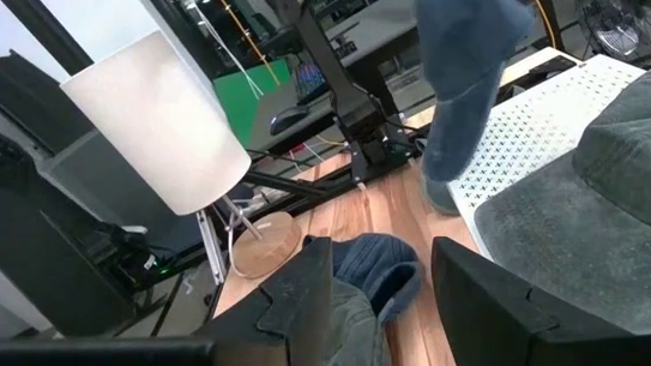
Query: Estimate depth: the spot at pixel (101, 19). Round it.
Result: 313 centimeters
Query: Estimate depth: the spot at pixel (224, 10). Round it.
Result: 353 centimeters
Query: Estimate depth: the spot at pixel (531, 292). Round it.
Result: 7 centimeters
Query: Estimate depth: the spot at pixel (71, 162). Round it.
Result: 201 centimeters
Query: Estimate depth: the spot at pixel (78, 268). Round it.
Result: 270 centimeters
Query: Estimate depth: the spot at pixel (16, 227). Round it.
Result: 256 centimeters
